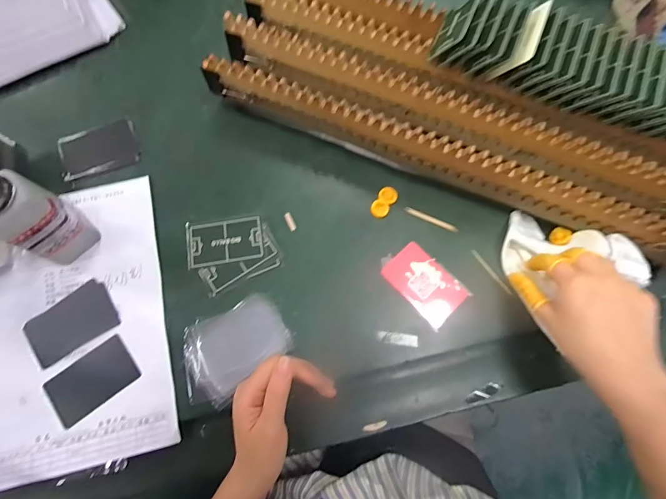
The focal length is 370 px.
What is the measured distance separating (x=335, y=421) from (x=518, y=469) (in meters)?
0.960

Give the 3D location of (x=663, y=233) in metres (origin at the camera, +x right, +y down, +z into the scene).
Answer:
(0.322, -0.016, 0.358)

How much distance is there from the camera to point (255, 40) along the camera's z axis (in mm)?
424

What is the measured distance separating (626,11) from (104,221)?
73.1 cm

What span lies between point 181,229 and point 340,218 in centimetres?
18.3

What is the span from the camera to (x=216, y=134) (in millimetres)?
468

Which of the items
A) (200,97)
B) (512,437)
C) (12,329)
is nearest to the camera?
(12,329)

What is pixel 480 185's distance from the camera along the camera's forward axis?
1.338 ft

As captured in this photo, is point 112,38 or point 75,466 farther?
point 112,38

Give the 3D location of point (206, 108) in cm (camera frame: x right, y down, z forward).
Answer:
(-16.4, -18.3, 47.5)

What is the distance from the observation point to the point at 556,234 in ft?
1.357

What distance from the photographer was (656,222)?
35.3 centimetres

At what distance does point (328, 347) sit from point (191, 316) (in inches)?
5.88

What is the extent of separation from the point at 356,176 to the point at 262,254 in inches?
5.92

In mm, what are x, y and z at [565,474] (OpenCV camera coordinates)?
(666, 646, 1051)

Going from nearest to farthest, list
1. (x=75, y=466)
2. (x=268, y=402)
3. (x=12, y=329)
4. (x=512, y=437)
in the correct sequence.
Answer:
(x=268, y=402) → (x=75, y=466) → (x=12, y=329) → (x=512, y=437)

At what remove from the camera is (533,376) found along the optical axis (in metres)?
0.392

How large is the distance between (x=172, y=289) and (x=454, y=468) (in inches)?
16.91

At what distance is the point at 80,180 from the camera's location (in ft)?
1.455

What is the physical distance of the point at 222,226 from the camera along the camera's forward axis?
0.422 meters

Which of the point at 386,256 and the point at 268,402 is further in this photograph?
the point at 386,256

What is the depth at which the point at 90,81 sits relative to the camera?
1.602 ft

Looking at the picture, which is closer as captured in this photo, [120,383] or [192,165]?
[120,383]
